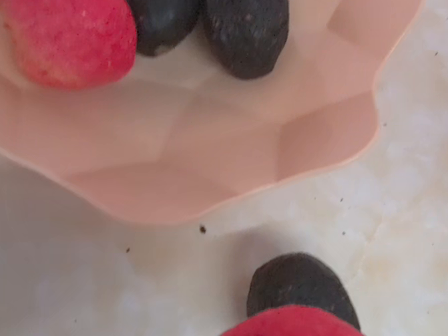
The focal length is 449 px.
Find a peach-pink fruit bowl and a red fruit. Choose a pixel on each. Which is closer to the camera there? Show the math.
Peach-pink fruit bowl: pixel (151, 168), depth ≈ 20.3 cm
Red fruit: pixel (67, 20), depth ≈ 18.2 cm
Comparison: 18.2 < 20.3
Closer: red fruit
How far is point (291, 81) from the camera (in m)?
0.25
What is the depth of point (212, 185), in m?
0.20
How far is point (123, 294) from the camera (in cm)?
21.8
